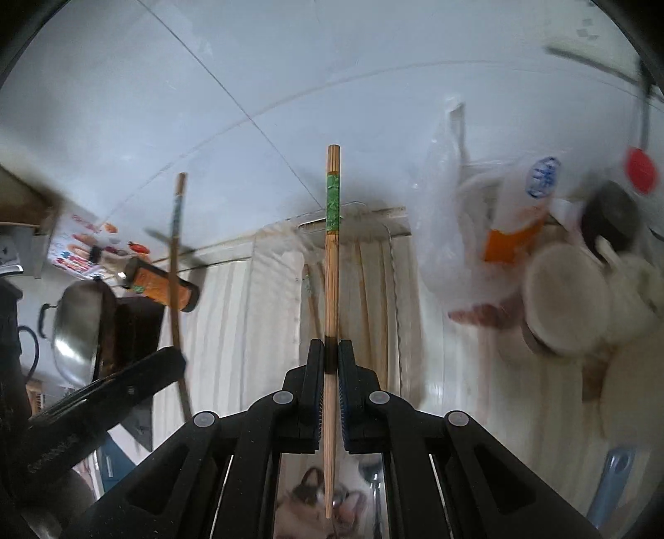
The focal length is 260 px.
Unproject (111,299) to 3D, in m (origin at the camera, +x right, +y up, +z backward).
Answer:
(-0.511, -0.042, -0.433)

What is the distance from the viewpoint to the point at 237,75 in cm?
13.9

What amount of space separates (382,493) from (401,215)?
0.358 metres

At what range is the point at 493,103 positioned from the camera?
5.37 inches

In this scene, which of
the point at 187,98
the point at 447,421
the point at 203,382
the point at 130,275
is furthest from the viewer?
the point at 203,382

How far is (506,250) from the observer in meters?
0.217

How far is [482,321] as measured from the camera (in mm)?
260

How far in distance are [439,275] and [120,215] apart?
1.605ft

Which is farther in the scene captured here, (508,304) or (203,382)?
(203,382)

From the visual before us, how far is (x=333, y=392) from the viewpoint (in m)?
0.129

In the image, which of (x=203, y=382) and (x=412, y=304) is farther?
(x=203, y=382)

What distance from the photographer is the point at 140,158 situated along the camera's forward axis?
0.692ft

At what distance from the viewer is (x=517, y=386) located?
222mm

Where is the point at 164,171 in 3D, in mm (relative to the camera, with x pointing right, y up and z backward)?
(-201, 134, -242)

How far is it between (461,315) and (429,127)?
0.209m

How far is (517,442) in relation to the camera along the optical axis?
19.6 cm

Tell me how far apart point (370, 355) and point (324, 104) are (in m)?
0.277
